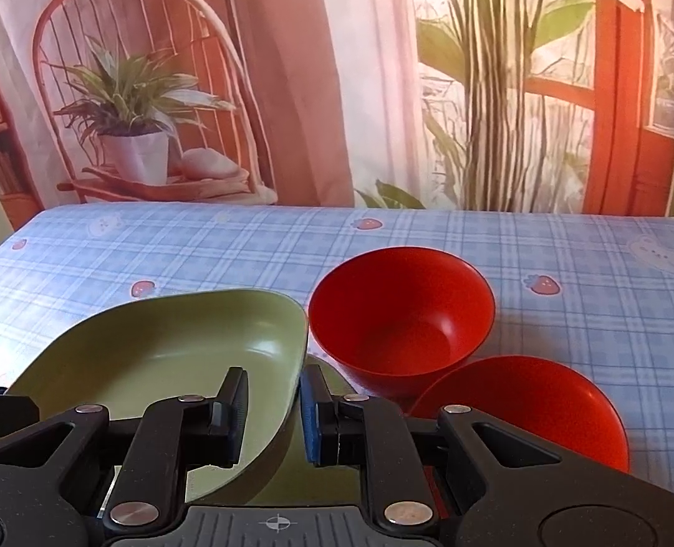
<question>Estimate how far point [548, 159] lies from point [484, 485] in the physical scene.</question>
<answer>Straight-line distance, point [484, 485] to point [548, 159]: 0.479 m.</answer>
<question>Estimate how far point [575, 86] lies from point [283, 43] in the physical scene.</question>
<answer>Straight-line distance, point [283, 43] to point [575, 86]: 0.324 m.</answer>
<question>Estimate how far point [4, 305] lies from point [257, 90] in the physical scene.</question>
<answer>Straight-line distance, point [257, 90] to point [4, 305]: 0.395 m.</answer>
<question>Is point [4, 305] nearer the camera than point [257, 90], or is it the reverse?</question>
<answer>Looking at point [4, 305] and point [257, 90], what sits nearer the lens is point [4, 305].</answer>
<question>Where along the depth axis is point [283, 43], counting from the camera?</question>
<answer>From the viewpoint of this photo, point [283, 43] is 0.484 m away.</answer>
<question>What's the range from the camera to point [113, 7]?</question>
<answer>Along the camera's viewing axis, point [113, 7] is 0.496 m out.</answer>
<question>What distance is point [575, 86] from the camera at?</question>
<answer>Point [575, 86] appears at a camera distance of 0.407 m.</answer>
